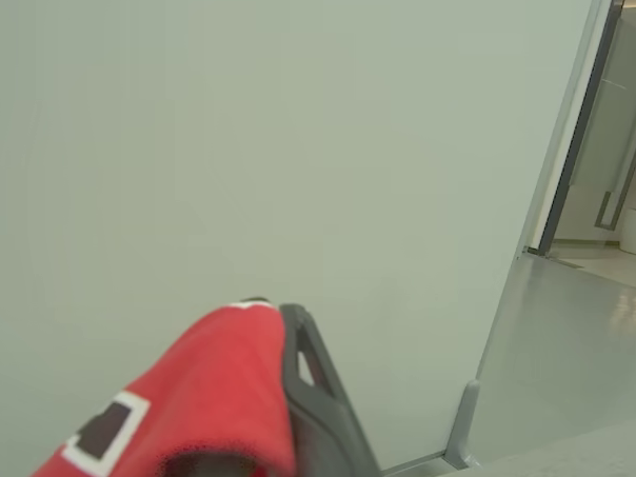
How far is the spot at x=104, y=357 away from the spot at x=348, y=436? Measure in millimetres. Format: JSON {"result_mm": 550}
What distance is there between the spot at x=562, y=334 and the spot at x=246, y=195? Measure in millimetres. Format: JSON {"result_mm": 2160}
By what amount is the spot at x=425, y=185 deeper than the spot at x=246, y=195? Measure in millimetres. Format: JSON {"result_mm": 190}
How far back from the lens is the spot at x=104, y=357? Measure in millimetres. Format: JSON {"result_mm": 556}
